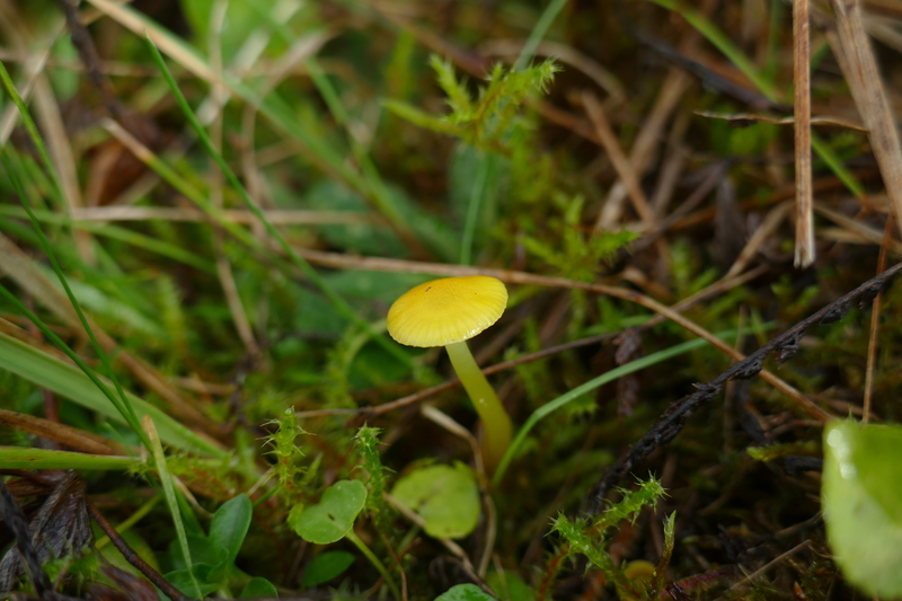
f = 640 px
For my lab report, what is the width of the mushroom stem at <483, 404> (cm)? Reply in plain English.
0.4 cm, roughly.
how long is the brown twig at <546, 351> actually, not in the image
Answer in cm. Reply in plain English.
Approximately 8.5 cm.
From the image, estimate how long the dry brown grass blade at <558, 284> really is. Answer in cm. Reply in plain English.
Maybe 10.1 cm.
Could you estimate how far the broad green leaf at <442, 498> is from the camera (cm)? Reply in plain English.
10.2 cm, roughly.
